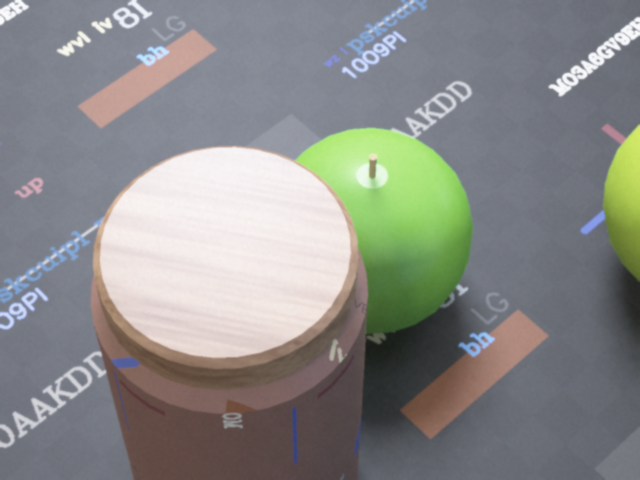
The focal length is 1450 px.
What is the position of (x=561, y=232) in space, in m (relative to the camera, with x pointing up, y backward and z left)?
(0.003, -0.535, -0.089)

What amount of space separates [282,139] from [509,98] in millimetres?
91

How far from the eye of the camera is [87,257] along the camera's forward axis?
0.53m

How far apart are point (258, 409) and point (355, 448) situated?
0.08 meters

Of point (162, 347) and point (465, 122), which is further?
point (465, 122)

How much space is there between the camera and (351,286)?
360 mm

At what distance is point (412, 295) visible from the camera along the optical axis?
0.47 metres

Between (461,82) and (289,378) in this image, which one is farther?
(461,82)

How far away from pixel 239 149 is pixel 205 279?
0.134 feet

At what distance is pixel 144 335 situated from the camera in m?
0.35

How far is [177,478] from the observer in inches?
15.84

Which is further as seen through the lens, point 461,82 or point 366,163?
point 461,82

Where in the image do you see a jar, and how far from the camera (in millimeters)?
(232,320), 352 millimeters

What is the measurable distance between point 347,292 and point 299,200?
29mm

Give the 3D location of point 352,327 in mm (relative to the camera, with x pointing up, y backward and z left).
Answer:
(-23, -372, -8)

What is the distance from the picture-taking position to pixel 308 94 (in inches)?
22.49

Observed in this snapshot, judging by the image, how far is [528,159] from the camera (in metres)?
0.55

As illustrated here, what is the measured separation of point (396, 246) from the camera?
1.519 ft
